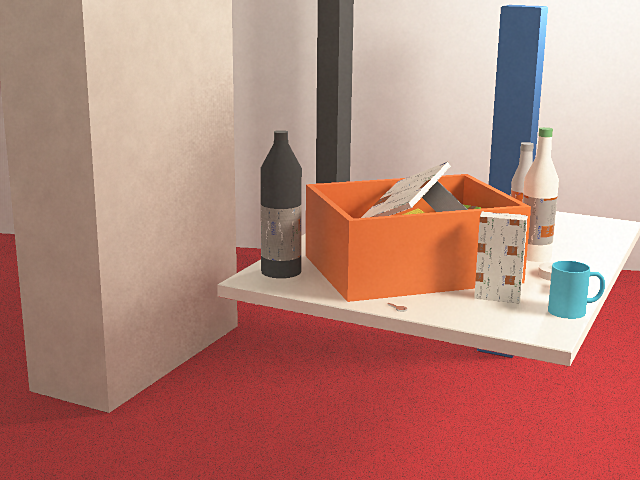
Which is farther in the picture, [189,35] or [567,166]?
[567,166]

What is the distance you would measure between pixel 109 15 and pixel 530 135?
4.746ft

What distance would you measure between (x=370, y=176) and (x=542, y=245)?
7.753 ft

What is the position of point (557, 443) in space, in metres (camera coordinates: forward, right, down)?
(2.822, 0.731, 0.626)

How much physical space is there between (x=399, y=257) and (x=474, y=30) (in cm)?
254.2

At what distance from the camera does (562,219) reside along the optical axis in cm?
242.9

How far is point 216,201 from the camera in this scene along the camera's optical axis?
3375 mm

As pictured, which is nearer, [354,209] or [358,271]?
[358,271]

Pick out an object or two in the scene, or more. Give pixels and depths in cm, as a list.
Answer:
- box (500, 257): 183.1 cm
- bottle (541, 199): 205.2 cm

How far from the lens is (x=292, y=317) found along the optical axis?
3.76 metres

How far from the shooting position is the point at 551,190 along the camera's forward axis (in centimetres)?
204.9

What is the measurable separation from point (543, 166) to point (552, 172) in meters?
0.03

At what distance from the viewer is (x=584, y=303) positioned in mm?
1777

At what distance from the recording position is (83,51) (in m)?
2.62

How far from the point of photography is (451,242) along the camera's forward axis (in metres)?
1.88

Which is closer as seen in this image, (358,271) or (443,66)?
(358,271)

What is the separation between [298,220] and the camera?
6.419 feet

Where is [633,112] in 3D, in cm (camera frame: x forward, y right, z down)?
(413.9, 141.4, -57.5)
